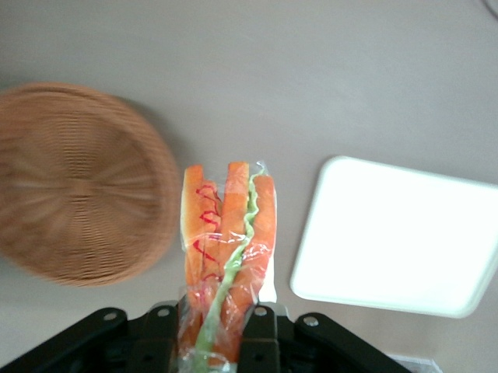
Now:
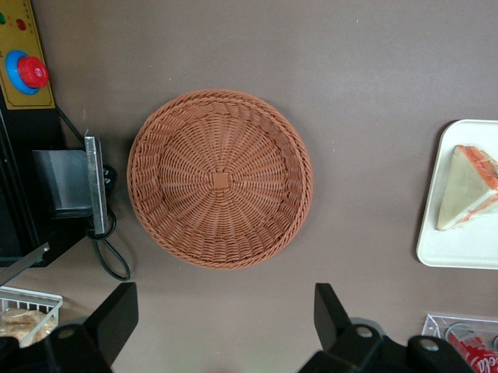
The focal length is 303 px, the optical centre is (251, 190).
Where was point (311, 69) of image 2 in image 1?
[190, 77]
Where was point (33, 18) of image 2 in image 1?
out of view
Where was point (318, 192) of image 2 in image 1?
hidden
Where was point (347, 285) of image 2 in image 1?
hidden
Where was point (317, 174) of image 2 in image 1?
hidden
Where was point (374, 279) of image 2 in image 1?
hidden
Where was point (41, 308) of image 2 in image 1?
out of view
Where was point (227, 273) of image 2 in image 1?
[91, 287]
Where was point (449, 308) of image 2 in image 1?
hidden
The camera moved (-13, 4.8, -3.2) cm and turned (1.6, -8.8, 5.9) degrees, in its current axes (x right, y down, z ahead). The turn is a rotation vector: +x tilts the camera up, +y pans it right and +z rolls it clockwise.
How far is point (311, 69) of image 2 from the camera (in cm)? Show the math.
Same point in image 1: (190, 77)
Lens distortion: small
Without the rotation = (190, 77) rotated by (-1.6, 8.8, -5.9) degrees = (227, 93)
Shift in x = 227 - 311 = -84 px
Pixels from centre = 227 - 251 = -24 px
Depth = (focal length × move right - pixels from centre × move ahead) / shift = (303 × (-13) - (-24) × (-3.2)) / (-84) = (-3939 - 76.8) / (-84) = -4015.8 / (-84) = 47.8 cm
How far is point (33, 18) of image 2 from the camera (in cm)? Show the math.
Same point in image 1: out of view, so can't triangulate
Depth by eye ≈ 45.5 cm
